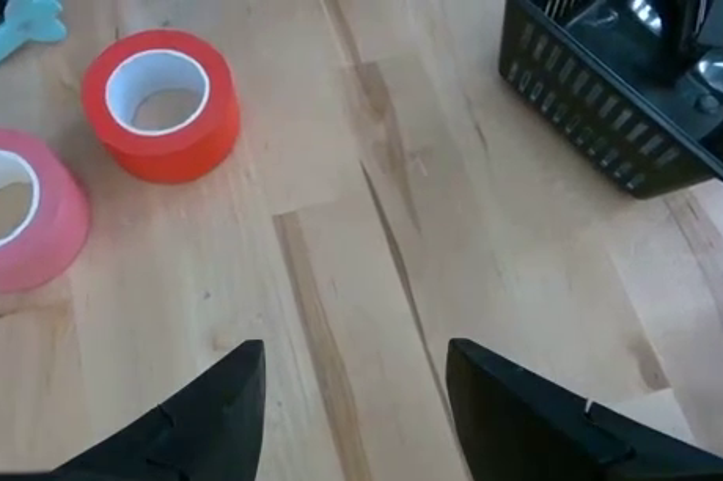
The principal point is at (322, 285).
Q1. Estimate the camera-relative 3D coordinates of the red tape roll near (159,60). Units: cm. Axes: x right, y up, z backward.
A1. -6.8, 9.4, -21.7

